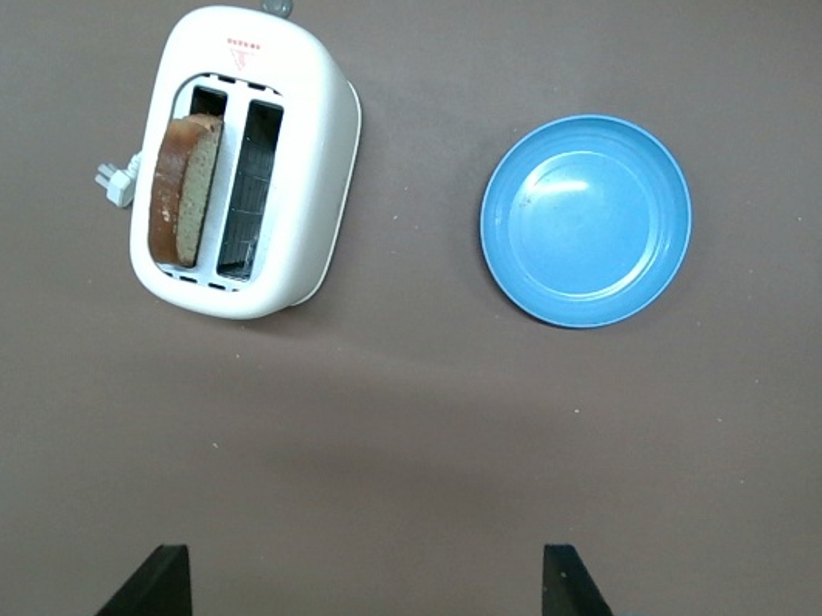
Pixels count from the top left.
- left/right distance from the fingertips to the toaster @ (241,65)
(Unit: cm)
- Maybe 10.6 centimeters left.
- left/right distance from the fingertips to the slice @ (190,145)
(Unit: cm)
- Maybe 13.0 centimeters left.
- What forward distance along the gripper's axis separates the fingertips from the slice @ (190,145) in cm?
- Approx. 23.6 centimeters.
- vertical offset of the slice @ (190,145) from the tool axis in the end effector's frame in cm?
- 16.2 centimeters up relative to the gripper axis.
